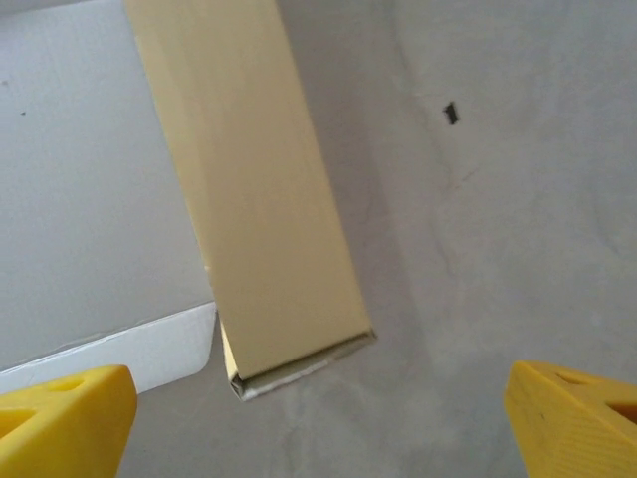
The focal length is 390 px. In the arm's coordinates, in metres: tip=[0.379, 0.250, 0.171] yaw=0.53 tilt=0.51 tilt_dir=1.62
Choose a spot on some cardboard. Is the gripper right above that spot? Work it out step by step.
Cardboard: at (321, 318)
Going straight down, the gripper lands at: (307, 369)
Gap right in the picture ~ 0.004 m
Gap up in the picture ~ 0.014 m
Picture right, in the arm's axes = (cos(yaw), sin(yaw)) = (cos(0.53), sin(0.53)) = (0.863, 0.506)
Picture up, in the arm's axes = (-sin(yaw), cos(yaw)) = (-0.506, 0.863)
Move = gap right * picture right + gap up * picture up = 0.004 * (0.863, 0.506) + 0.014 * (-0.506, 0.863) = (-0.004, 0.014) m
New position = tip + move = (0.379, 0.250) + (-0.004, 0.014) = (0.375, 0.264) m
Length of the move = sqrt((-0.004)**2 + 0.014**2) = 0.015 m
Lined up (within 0.02 m)? 0.015 < 0.02, so yes
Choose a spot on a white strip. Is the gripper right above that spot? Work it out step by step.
White strip: at (162, 351)
Going straight down, the gripper lands at: (307, 369)
Gap right in the picture ~ -0.055 m
Gap up in the picture ~ -0.030 m (measured in the arm's xy plane; from this camera angle, the point appears above the landing spot)
Picture right, in the arm's axes = (cos(yaw), sin(yaw)) = (cos(0.53), sin(0.53)) = (0.863, 0.506)
Picture up, in the arm's axes = (-sin(yaw), cos(yaw)) = (-0.506, 0.863)
Move = gap right * picture right + gap up * picture up = -0.055 * (0.863, 0.506) + (-0.030) * (-0.506, 0.863) = (-0.032, -0.054) m
New position = tip + move = (0.379, 0.250) + (-0.032, -0.054) = (0.347, 0.196) m
Length of the move = sqrt((-0.032)**2 + (-0.054)**2) = 0.063 m
Lined up (within 0.02 m)? 0.063 >= 0.02, so no
